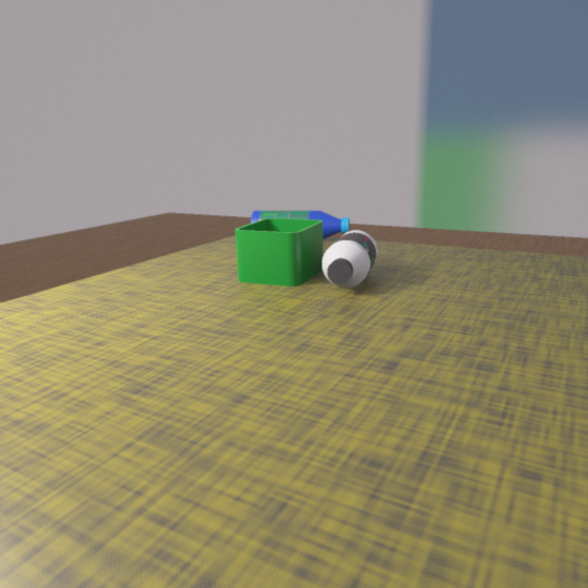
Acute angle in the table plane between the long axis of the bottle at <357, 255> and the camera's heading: 17 degrees
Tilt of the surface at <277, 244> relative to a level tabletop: 90 degrees
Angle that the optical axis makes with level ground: 17 degrees
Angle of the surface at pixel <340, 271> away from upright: 0 degrees
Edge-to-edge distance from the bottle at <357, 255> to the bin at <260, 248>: 20 millimeters
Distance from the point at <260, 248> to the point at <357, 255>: 128 millimeters
